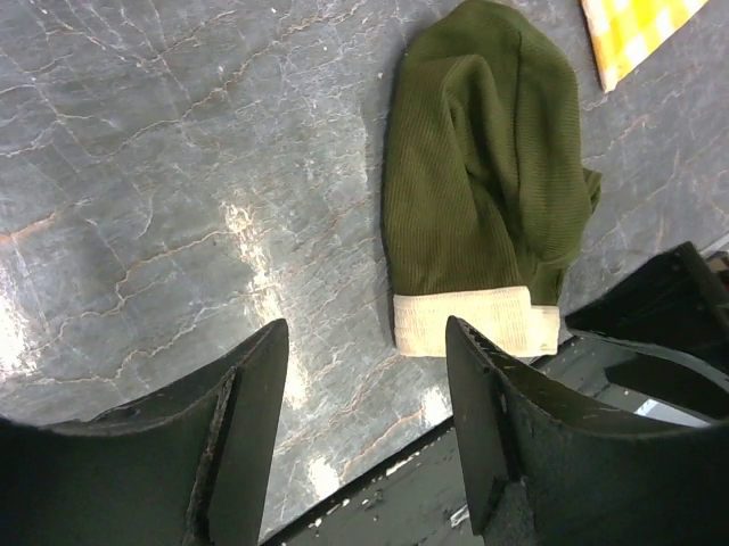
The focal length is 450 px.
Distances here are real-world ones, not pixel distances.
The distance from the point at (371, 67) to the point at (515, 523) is 22.3 centimeters.
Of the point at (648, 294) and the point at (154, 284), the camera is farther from the point at (648, 294).
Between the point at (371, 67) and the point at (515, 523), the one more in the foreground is the point at (515, 523).
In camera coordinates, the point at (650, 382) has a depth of 30.7 centimeters.
